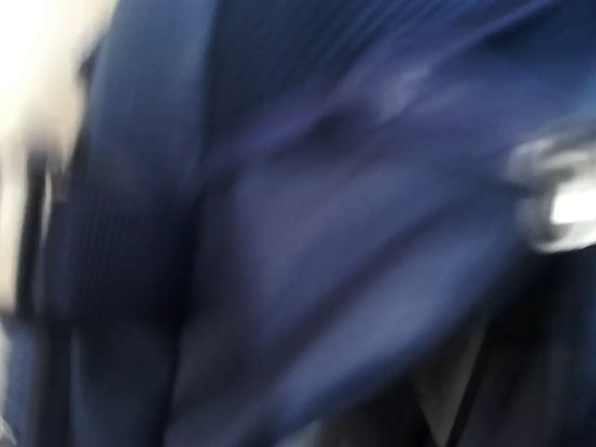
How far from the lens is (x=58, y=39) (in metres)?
0.14

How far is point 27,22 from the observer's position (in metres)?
0.14

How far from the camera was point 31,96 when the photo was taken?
0.474 ft

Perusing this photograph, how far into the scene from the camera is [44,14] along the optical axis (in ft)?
0.46

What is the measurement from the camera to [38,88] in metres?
0.15

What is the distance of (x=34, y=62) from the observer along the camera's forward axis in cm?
14.2

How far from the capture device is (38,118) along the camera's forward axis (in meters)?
0.15

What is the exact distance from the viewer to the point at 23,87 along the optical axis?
0.14 meters
